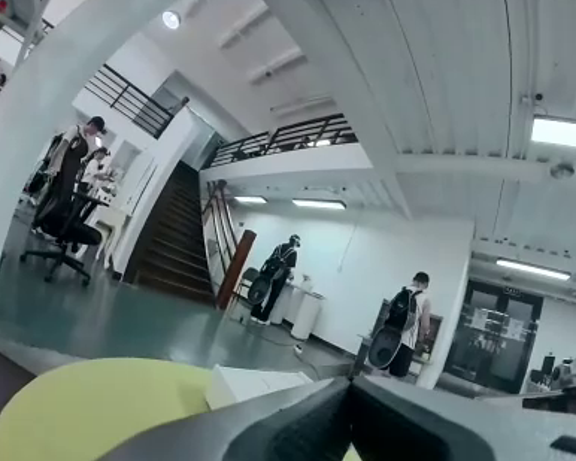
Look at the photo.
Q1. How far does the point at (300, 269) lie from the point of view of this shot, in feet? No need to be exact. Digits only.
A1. 14

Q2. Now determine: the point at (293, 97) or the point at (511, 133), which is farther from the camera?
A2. point at (293, 97)

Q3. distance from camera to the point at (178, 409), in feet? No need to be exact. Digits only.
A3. 1

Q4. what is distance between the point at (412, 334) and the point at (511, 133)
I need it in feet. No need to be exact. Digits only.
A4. 7

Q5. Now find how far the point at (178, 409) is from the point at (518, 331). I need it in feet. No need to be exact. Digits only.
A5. 20

